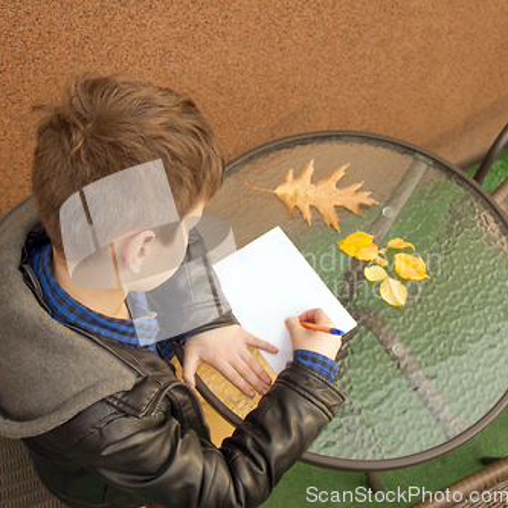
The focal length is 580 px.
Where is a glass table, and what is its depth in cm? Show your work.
Location: (438, 321)
Endpoints: (322, 135), (462, 440)
Size in the image = √((462 - 322)² + (440 - 135)²) = 336 px
Physical size ≈ 56.5 cm
Distance = focal length · physical size / size in the image = 580 · 56.5 / 336 = 97.5 cm
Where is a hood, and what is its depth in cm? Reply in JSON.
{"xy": [17, 340], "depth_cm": 68.1}
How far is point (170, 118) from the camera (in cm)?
68.9
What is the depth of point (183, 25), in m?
1.059
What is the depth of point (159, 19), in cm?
102.7
